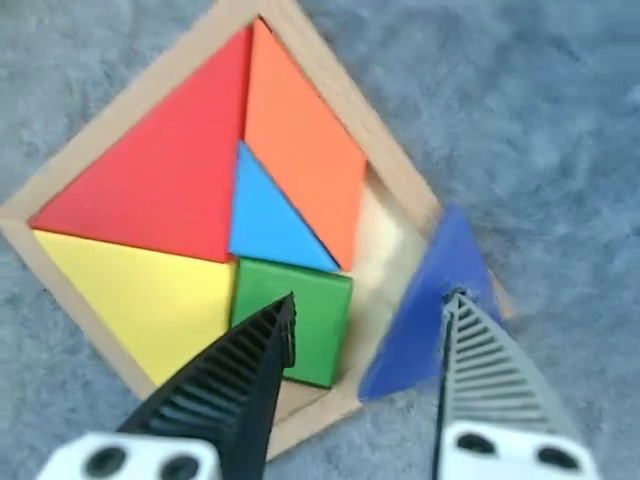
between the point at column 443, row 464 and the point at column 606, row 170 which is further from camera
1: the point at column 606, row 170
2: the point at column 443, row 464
1

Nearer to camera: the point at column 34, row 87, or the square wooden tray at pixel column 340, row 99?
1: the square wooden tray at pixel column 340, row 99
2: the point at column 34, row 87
1

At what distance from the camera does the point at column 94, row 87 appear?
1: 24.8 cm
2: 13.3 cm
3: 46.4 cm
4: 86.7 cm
2

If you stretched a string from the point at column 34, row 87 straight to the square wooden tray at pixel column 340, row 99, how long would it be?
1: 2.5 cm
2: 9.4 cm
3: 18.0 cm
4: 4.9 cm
2

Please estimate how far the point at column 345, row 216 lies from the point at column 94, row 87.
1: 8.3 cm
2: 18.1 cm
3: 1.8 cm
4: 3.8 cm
1

